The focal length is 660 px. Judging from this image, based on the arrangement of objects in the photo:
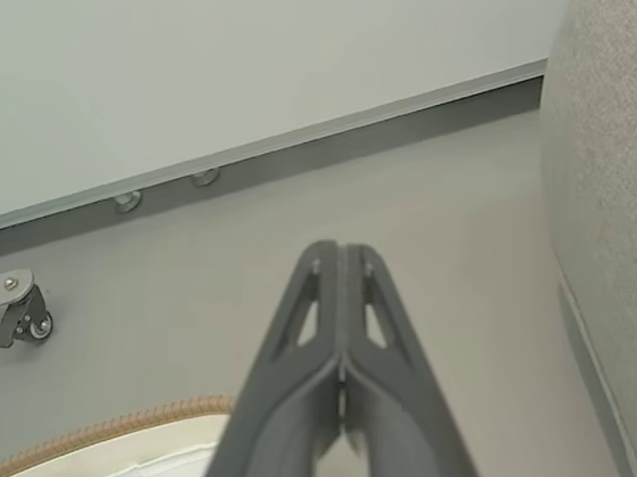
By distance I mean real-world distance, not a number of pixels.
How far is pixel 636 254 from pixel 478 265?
341 millimetres

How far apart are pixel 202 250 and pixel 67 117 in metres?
0.209

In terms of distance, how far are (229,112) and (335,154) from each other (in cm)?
15.3

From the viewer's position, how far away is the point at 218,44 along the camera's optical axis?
0.639 metres

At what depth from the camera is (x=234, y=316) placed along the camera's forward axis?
676 millimetres

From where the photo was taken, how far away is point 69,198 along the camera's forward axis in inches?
30.56

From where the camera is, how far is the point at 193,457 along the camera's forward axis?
46.1 cm

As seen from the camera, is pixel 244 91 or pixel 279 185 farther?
pixel 279 185

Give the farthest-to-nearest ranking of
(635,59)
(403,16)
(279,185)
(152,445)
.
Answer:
(279,185) > (403,16) > (152,445) > (635,59)

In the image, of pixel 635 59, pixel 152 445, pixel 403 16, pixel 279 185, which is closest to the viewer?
pixel 635 59

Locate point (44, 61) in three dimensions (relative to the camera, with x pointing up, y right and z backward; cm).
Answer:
(17.8, -27.5, -64.2)

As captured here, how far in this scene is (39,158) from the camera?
2.389ft

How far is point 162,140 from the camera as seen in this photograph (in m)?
0.719

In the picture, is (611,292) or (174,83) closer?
(611,292)

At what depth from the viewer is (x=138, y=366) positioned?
673 millimetres

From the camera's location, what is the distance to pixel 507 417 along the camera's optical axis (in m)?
0.520

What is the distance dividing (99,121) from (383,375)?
68.3cm

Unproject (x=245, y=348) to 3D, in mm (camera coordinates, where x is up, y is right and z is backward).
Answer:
(-109, -71, -646)

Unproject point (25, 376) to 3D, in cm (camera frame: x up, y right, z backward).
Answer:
(-15.1, -31.8, -71.2)

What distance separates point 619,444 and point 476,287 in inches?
7.08

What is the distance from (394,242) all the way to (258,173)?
0.744 ft

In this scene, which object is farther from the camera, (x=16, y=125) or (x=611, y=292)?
(x=16, y=125)

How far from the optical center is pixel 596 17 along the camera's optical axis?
1.069 ft
